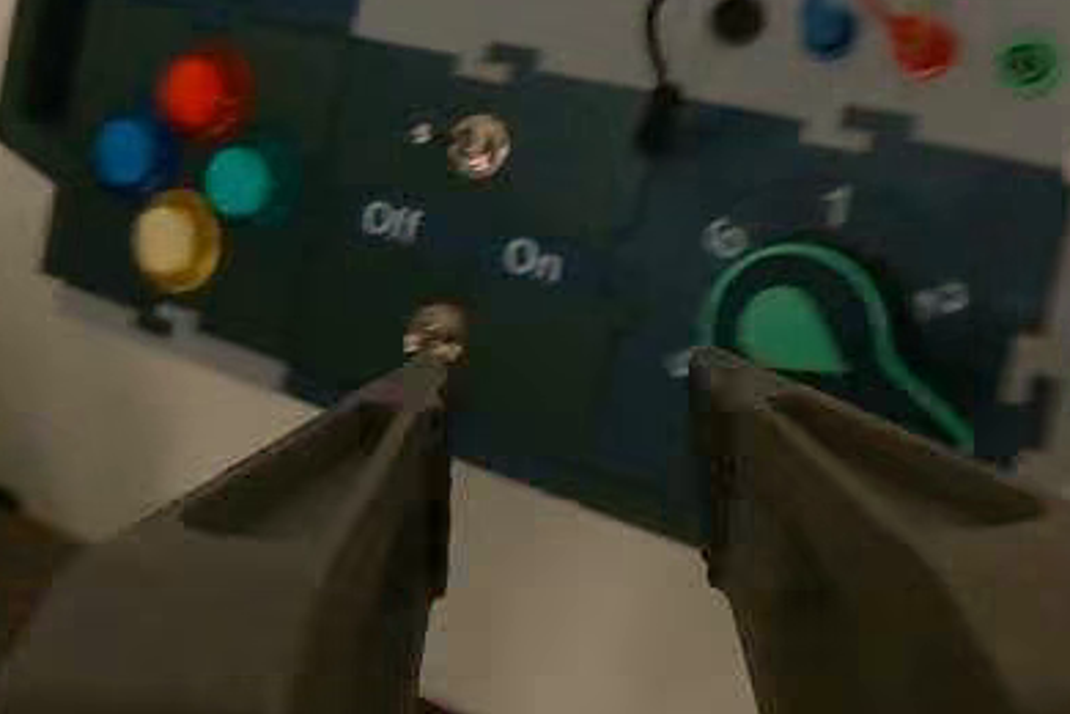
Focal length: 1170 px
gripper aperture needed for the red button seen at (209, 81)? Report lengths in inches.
1.2 inches
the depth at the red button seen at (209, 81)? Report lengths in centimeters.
35.7 centimeters
